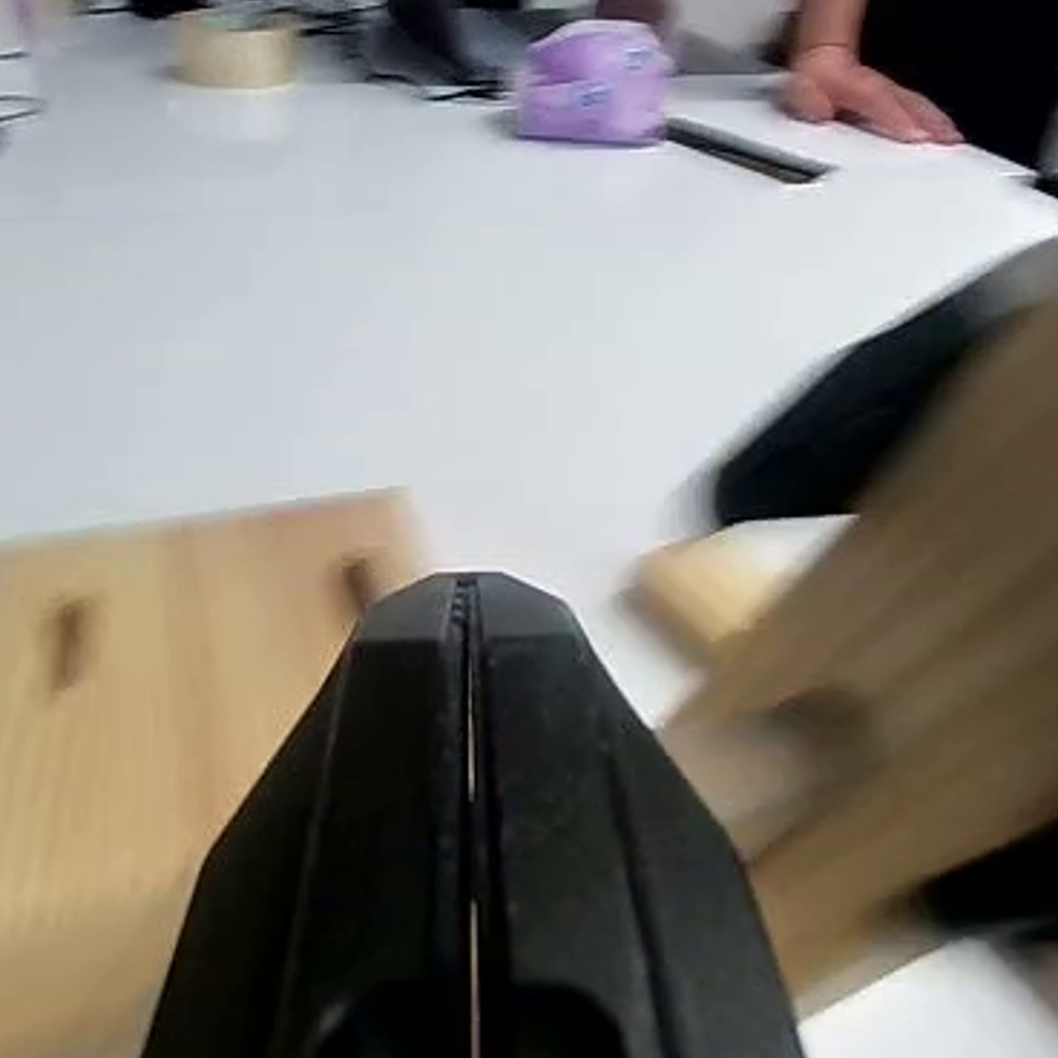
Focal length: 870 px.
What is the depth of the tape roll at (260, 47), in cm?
78.4
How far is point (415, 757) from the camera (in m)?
0.066
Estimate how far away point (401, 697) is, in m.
0.071
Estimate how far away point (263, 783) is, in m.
0.068
